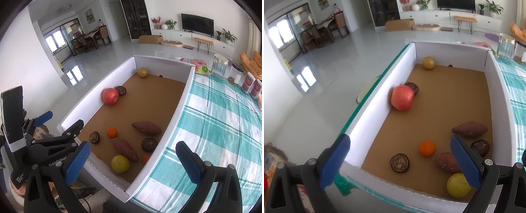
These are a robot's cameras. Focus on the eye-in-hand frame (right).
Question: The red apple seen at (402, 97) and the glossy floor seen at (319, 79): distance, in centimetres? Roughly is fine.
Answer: They're about 208 centimeters apart.

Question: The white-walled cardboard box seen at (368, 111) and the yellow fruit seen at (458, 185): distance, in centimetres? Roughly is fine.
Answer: They're about 23 centimeters apart.

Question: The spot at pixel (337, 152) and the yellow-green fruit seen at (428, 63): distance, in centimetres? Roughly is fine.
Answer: They're about 43 centimeters apart.

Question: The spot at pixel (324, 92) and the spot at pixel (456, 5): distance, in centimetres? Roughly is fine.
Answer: They're about 300 centimeters apart.

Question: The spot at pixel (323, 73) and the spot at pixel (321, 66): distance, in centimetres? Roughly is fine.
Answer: They're about 39 centimeters apart.

